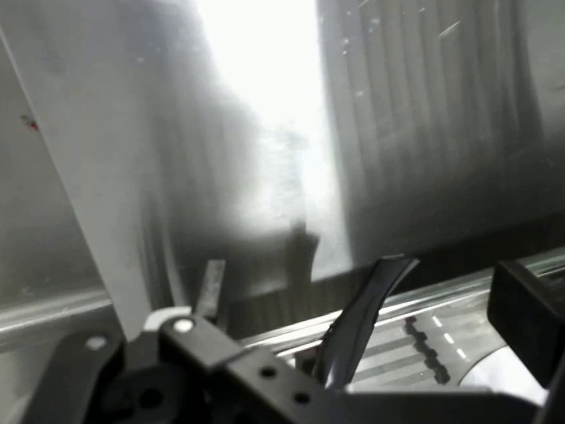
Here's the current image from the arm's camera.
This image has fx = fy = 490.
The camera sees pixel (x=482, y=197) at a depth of 32 cm.
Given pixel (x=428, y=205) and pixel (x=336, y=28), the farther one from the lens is pixel (x=428, y=205).
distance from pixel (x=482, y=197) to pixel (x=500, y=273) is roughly 18 cm
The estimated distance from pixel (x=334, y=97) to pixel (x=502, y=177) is 14 cm.
